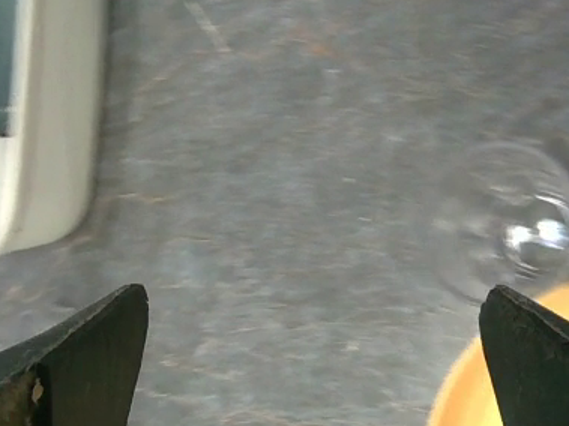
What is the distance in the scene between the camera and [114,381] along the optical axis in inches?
5.03

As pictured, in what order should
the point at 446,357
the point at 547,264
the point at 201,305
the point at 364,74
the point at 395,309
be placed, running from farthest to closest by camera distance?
1. the point at 201,305
2. the point at 364,74
3. the point at 395,309
4. the point at 446,357
5. the point at 547,264

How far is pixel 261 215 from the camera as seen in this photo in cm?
38.9

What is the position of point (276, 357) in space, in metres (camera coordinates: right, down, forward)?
(-0.004, 0.092, 0.371)

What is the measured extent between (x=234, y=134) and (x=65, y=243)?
222mm

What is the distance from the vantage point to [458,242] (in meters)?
0.300

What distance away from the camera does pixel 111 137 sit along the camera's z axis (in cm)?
50.3

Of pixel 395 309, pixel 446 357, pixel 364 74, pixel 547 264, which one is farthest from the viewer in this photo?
pixel 364 74

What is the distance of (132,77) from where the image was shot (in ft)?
1.610

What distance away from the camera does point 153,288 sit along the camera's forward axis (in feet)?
1.489

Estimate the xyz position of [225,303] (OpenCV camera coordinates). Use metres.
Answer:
(-0.039, 0.062, 0.403)

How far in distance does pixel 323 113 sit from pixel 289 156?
3.6 centimetres

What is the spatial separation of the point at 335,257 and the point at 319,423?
0.100 metres

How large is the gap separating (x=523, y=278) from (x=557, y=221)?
0.032m

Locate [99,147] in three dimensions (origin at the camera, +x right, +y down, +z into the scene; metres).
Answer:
(-0.157, -0.055, 0.513)

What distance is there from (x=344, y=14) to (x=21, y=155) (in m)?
0.255

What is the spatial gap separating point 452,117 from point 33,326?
1.451ft

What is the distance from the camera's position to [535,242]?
0.901 feet

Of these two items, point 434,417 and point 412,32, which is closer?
point 434,417

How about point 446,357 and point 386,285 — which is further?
point 386,285

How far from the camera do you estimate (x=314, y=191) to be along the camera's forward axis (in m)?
0.363

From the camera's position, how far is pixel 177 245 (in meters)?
0.440
